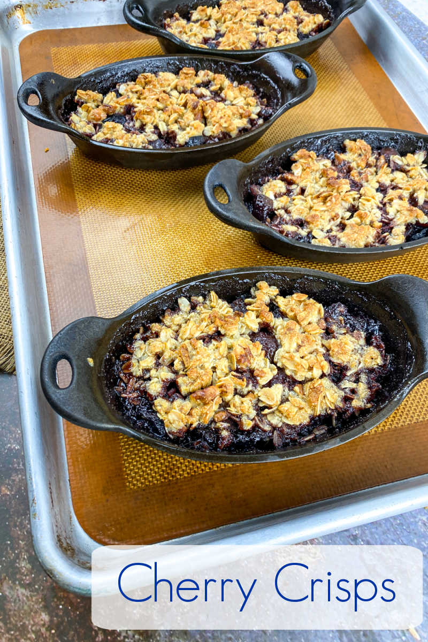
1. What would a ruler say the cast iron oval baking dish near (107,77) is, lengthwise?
About 20.4 cm
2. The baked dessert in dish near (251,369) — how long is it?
About 14.9 cm
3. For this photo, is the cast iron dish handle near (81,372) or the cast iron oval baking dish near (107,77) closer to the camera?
The cast iron dish handle
